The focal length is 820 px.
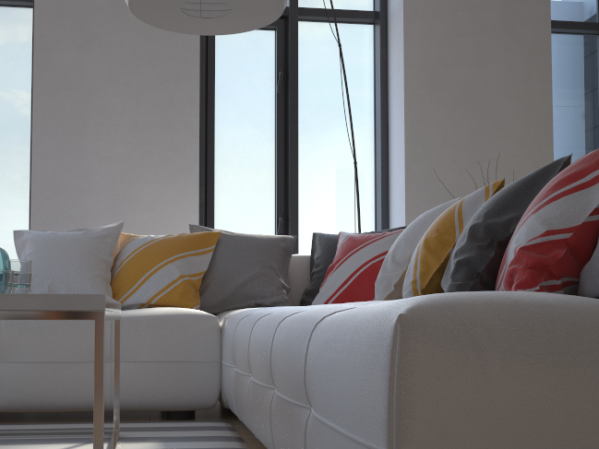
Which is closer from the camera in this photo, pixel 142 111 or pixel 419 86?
pixel 142 111

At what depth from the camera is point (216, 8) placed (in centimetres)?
316

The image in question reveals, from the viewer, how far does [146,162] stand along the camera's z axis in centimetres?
495

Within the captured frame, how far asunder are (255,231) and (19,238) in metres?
1.93

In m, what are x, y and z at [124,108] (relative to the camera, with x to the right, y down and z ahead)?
(-1.06, -0.70, 4.96)

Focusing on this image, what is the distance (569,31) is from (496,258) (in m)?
4.32

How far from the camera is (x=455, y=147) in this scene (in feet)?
17.5

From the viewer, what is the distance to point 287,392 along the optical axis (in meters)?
1.63

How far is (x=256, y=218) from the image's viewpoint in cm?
551

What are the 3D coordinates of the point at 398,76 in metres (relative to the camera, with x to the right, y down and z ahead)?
(0.64, -0.96, 5.43)

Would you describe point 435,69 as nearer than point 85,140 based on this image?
No

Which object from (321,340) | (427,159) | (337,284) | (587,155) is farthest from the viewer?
(427,159)

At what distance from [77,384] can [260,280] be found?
1.10m

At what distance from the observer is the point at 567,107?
6022 mm

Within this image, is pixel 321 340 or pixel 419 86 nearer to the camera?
pixel 321 340

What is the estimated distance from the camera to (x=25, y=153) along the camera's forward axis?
17.3 ft

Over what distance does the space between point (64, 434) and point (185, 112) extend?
281 cm

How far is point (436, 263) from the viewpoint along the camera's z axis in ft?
8.69

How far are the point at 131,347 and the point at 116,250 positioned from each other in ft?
3.28

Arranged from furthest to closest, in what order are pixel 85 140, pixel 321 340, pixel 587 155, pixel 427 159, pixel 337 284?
pixel 427 159, pixel 85 140, pixel 337 284, pixel 587 155, pixel 321 340

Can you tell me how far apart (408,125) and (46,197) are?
2.29m

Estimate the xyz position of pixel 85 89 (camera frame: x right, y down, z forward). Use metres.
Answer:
(-1.29, -0.81, 4.93)

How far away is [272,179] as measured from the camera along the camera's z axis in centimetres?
556
